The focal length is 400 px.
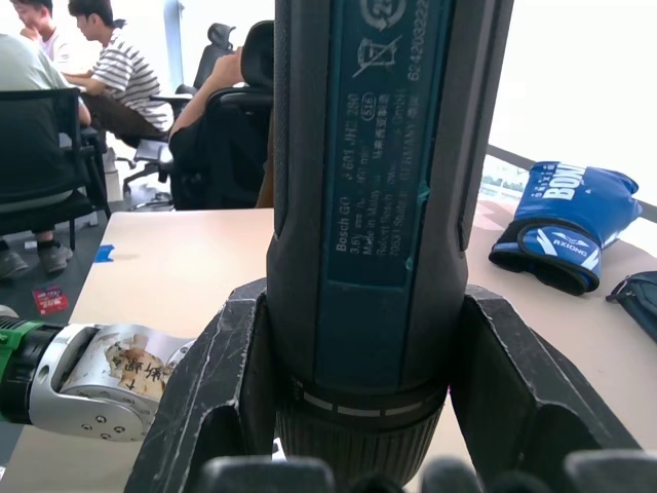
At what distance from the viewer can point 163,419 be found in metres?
0.06

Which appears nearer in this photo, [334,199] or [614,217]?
[334,199]

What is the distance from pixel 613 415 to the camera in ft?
0.18

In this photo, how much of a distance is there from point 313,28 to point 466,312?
55 millimetres

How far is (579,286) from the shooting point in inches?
19.44

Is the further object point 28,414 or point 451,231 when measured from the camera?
point 28,414

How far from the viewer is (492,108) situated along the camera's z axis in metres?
0.06

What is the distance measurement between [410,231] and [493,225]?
66.6cm

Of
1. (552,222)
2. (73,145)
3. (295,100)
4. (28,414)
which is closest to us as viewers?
(295,100)

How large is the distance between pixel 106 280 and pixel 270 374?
412 mm

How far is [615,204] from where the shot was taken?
570 millimetres

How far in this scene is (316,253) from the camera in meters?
0.06

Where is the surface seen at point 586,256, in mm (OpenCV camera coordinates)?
(321, 14, 504)

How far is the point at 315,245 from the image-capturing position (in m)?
0.06

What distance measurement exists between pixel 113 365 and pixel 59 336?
36 millimetres

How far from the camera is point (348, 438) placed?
75 mm

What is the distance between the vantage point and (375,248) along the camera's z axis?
0.06 metres

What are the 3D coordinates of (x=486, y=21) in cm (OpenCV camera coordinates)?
(2.1, -3.1, 5.5)

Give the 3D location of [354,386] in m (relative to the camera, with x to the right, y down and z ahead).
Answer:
(0.004, 0.025, 0.071)

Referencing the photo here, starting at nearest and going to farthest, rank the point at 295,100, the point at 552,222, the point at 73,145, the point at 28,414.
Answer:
the point at 295,100
the point at 28,414
the point at 552,222
the point at 73,145

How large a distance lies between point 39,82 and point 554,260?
1.54m

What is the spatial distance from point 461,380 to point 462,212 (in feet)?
0.11

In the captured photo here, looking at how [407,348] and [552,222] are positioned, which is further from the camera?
[552,222]
